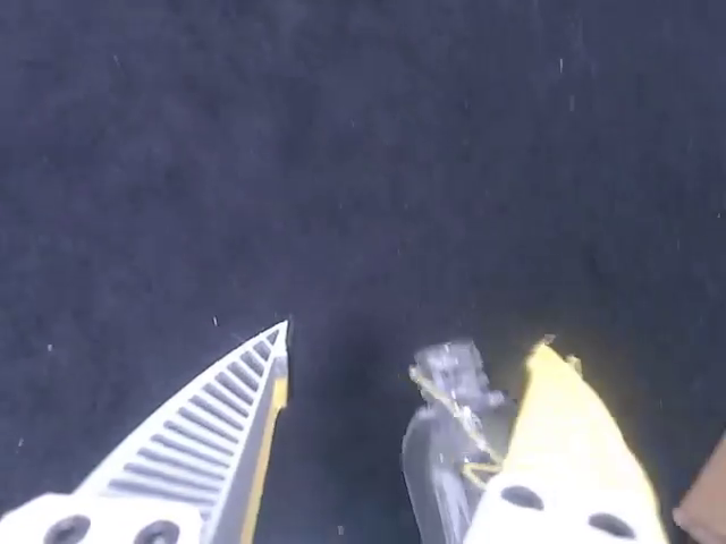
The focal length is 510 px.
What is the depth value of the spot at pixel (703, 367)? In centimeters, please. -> ~18.3 cm
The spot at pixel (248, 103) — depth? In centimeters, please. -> ~17.5 cm
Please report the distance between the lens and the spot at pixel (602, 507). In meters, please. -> ~0.075 m
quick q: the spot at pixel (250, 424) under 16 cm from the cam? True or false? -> True
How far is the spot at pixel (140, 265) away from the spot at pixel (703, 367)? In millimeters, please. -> ~196 mm
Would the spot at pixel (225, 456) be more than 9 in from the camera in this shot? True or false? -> False
